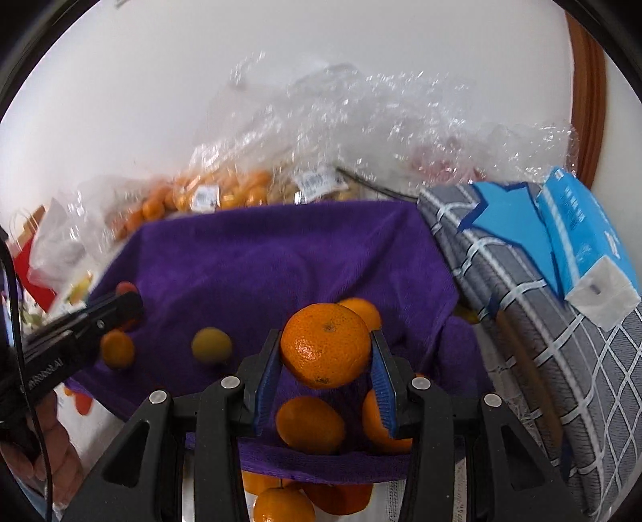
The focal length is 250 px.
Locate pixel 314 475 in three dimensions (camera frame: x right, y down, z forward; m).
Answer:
(-0.005, 0.091, 0.084)

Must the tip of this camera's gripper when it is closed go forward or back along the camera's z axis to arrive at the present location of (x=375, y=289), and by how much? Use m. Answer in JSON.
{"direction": "forward", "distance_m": 0.050}

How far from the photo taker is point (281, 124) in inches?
11.48

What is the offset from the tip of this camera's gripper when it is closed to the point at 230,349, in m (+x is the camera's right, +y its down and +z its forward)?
(-0.064, 0.014, 0.021)

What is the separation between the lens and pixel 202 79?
0.853 ft

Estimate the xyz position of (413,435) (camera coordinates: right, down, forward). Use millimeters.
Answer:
(28, 50, 62)

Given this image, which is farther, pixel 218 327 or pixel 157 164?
pixel 157 164

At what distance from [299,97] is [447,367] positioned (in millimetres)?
349

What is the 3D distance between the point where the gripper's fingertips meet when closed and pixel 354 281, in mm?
63

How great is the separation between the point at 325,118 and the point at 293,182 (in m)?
0.106

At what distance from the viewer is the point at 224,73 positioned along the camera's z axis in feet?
0.844

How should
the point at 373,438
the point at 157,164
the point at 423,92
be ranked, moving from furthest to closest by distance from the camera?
the point at 157,164, the point at 423,92, the point at 373,438

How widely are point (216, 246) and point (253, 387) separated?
0.202 metres

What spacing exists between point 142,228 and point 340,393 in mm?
298

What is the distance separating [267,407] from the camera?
3.00 inches

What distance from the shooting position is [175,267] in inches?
9.13

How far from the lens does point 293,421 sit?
0.331 ft

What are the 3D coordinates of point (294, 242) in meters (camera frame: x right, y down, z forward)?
(-0.029, -0.029, 0.230)

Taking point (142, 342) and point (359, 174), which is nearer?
point (142, 342)

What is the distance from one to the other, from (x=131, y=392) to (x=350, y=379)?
0.178 meters

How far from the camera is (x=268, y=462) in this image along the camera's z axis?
84 millimetres

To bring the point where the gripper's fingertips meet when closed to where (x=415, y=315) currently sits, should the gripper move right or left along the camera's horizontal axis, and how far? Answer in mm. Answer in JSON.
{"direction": "right", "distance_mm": 57}

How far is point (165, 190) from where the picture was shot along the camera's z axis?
34.1 centimetres

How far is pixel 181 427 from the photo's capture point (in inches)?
2.39

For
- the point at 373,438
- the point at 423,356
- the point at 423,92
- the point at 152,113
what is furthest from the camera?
the point at 152,113

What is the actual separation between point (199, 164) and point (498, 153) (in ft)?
1.480

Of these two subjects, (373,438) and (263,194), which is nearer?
(373,438)
